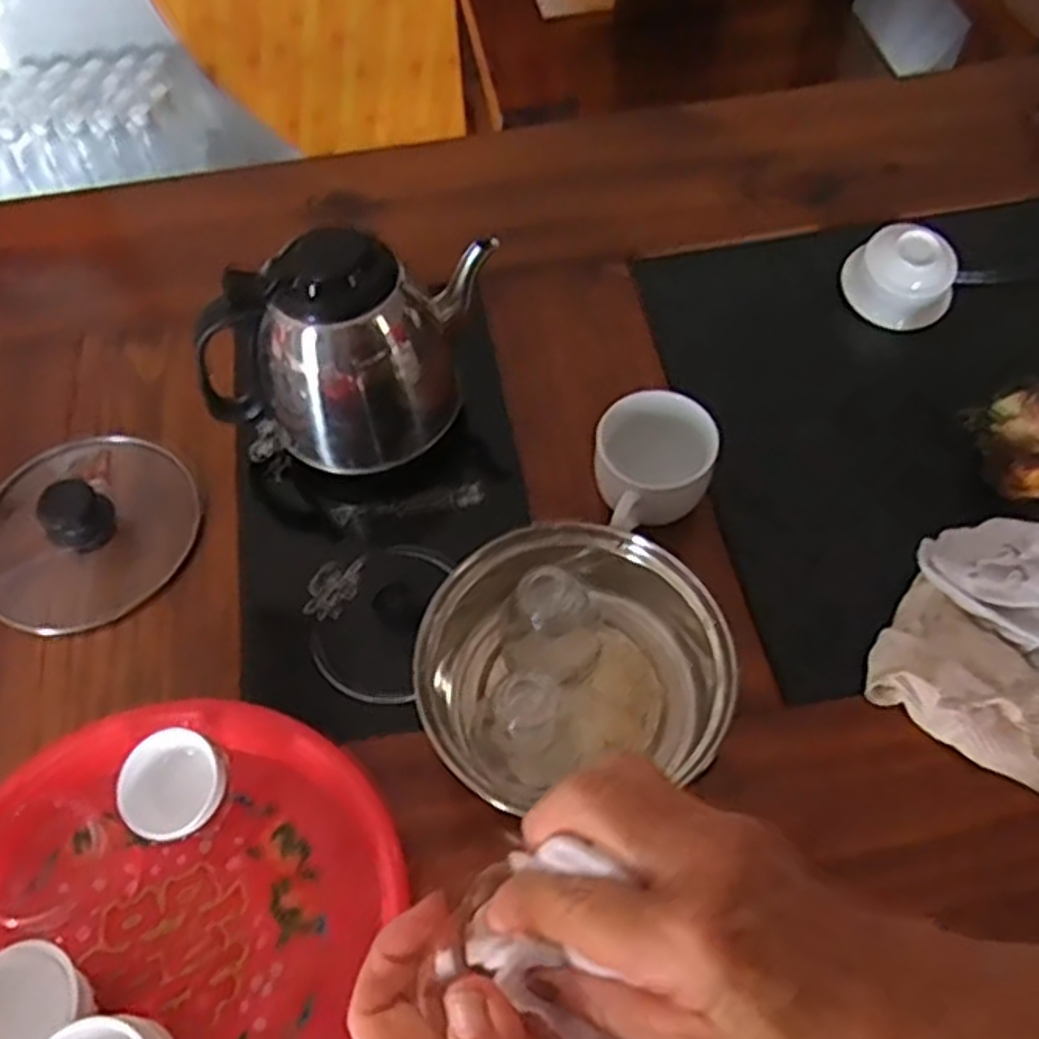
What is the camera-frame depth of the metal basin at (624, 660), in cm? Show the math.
Edges: (411, 675), (739, 673)
True size across the line of sight ≈ 18.4 cm
Size in the image = √((739 − 411)² + (675 − 673)²) = 328 px
Focal length ≈ 890 px
Distance = focal length × true size ÷ size in the image = 890 × 18.4 ÷ 328 = 49.9 cm
